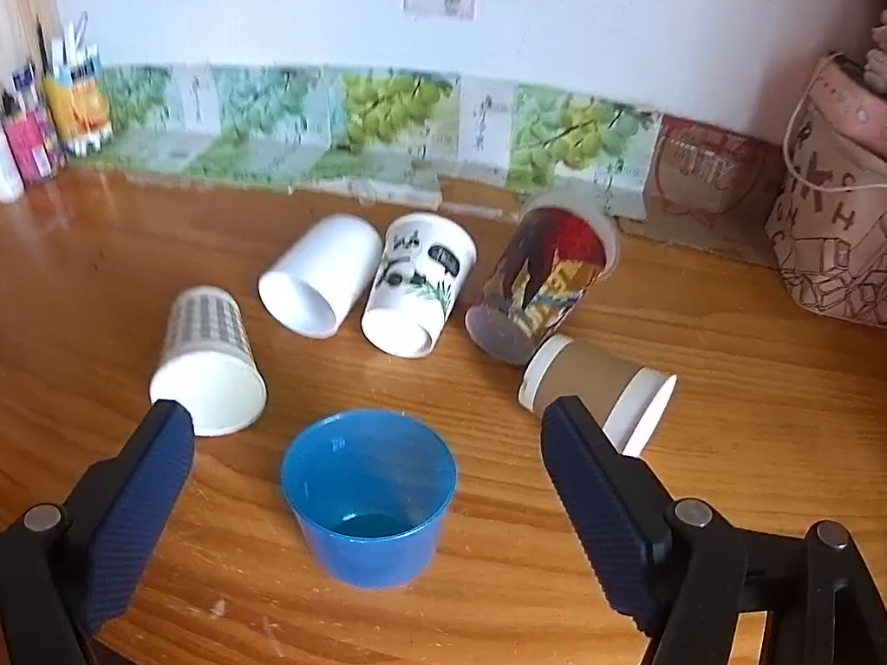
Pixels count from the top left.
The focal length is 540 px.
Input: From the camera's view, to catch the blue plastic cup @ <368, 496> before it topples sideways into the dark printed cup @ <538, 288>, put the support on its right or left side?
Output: Right.
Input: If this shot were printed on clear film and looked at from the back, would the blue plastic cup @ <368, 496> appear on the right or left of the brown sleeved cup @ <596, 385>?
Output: Right.
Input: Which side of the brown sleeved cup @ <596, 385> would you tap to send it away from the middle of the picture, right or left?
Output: Left.
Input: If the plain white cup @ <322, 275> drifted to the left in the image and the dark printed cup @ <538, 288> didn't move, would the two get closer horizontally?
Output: No.
